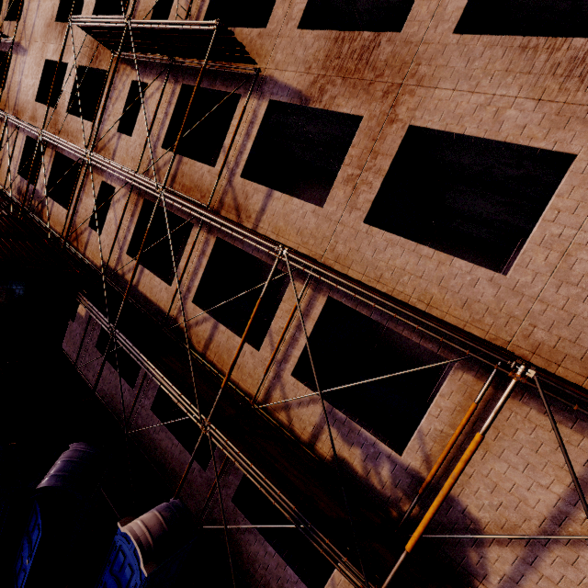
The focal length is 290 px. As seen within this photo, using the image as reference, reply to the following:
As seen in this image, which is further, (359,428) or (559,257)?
(359,428)

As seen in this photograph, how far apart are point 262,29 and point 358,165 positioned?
535 centimetres

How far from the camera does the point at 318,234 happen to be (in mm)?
7086

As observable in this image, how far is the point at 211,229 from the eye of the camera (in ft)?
29.0

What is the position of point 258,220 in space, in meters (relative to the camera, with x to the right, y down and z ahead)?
(-0.96, -1.99, 7.99)

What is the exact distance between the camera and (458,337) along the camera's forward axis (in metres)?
4.02

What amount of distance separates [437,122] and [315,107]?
300 centimetres

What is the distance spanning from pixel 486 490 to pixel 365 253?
16.1 ft

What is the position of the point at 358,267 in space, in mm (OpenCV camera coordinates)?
(1444, -584, 6555)

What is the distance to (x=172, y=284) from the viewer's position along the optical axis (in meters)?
9.59

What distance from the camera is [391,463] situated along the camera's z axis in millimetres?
6000

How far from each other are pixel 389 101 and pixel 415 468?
7656mm

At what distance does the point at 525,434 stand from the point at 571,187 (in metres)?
4.18

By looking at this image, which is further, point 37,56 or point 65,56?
point 37,56

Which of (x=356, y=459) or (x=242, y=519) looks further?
(x=242, y=519)

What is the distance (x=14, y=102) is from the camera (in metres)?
17.2

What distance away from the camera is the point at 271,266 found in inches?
684

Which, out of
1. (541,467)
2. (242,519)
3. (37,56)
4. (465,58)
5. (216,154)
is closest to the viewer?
(541,467)

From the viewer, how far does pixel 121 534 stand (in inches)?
226

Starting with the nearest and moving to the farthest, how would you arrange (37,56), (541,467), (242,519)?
(541,467), (242,519), (37,56)

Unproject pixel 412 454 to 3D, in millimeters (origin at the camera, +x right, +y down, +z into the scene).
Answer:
(2339, 3176, 5824)

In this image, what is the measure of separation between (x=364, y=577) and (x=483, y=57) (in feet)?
30.1

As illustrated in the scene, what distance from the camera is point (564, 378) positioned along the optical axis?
15.7 ft
